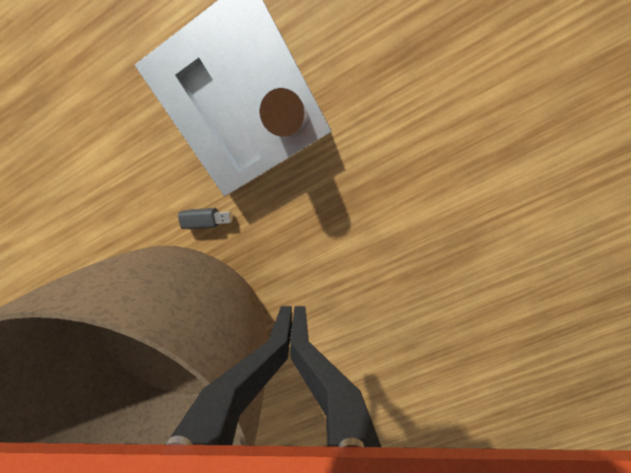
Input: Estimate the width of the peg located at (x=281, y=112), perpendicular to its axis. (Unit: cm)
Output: Approximately 2.3 centimetres.
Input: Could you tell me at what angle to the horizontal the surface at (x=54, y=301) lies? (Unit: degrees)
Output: Approximately 90 deg.
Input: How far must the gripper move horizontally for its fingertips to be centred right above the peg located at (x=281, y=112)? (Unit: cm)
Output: Approximately 8.4 centimetres.
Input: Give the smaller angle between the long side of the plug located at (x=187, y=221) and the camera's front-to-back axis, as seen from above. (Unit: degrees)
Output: Approximately 82 deg.
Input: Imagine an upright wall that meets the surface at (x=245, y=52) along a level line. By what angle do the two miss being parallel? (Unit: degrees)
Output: Approximately 90 deg.
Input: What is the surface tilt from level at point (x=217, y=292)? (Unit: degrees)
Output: Approximately 85 deg.
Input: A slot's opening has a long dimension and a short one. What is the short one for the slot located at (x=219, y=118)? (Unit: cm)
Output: Approximately 1.9 centimetres.
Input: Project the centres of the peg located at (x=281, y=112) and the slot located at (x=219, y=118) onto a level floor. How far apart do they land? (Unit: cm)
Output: Approximately 4.6 centimetres.
